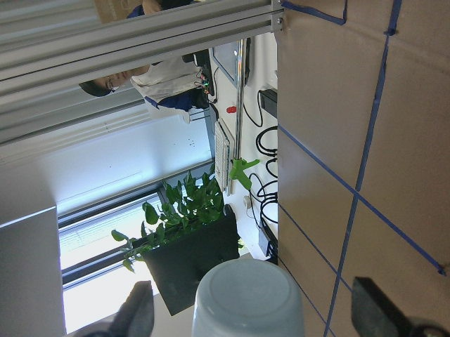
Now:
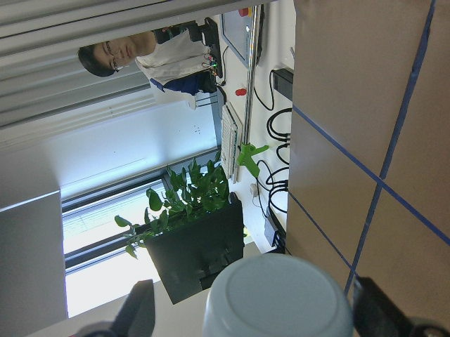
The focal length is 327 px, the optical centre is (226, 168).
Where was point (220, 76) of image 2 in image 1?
[212, 94]
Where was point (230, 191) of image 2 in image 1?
[225, 203]
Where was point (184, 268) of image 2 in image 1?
[181, 280]
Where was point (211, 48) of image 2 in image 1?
[203, 68]
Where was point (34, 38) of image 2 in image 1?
[45, 76]
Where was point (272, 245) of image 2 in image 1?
[266, 255]
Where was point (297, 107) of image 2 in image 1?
[281, 126]
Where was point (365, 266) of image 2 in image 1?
[349, 271]
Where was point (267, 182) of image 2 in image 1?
[259, 195]
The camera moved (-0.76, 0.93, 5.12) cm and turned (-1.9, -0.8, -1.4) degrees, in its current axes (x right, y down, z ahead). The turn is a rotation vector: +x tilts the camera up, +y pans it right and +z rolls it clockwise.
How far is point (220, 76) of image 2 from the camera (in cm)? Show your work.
Match in image 1: (212, 94)
Lens distortion: small
With the camera's turn undone = (212, 94) rotated by (1.9, 0.8, 1.4) degrees = (218, 82)
Disparity in y = 82 - 76 = 6 px, too small to triangulate
Depth by eye ≈ 120.6 cm
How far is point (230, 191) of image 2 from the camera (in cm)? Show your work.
Match in image 1: (225, 203)
Lens distortion: small
With the camera's turn undone = (225, 203) rotated by (1.9, 0.8, 1.4) degrees = (229, 192)
Disparity in x = 229 - 230 = -1 px, too small to triangulate
Depth by eye ≈ 171.8 cm
